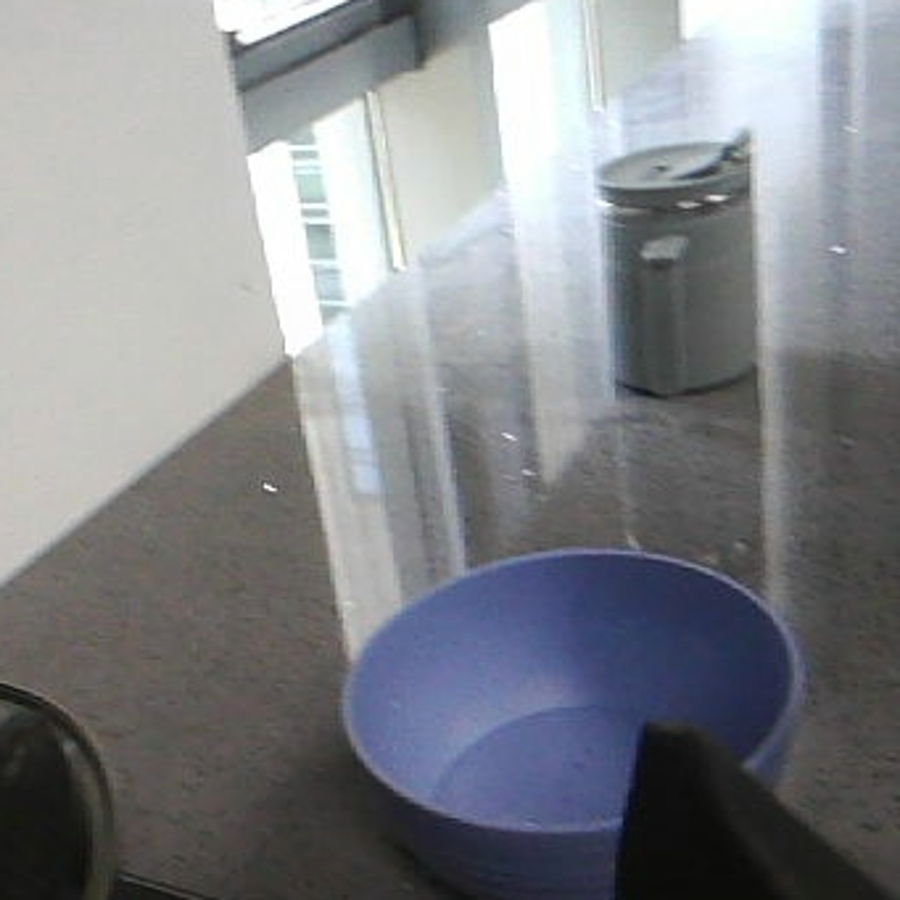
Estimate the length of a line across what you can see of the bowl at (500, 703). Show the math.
Physical span ≈ 14.4 cm
Edges: (401, 843), (730, 578)
Span in the image = √((730 - 401)² + (843 - 578)²) = 422 px
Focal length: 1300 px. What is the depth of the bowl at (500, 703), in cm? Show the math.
Distance = focal length · physical span / span in the image = 1300 · 14.4 / 422 = 44.4 cm
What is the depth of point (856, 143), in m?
1.075
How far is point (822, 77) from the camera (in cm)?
128.7
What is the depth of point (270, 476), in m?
0.726
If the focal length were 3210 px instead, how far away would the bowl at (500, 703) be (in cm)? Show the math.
Distance = focal length · physical span / span in the image = 3210 · 14.4 / 422 = 109.5 cm
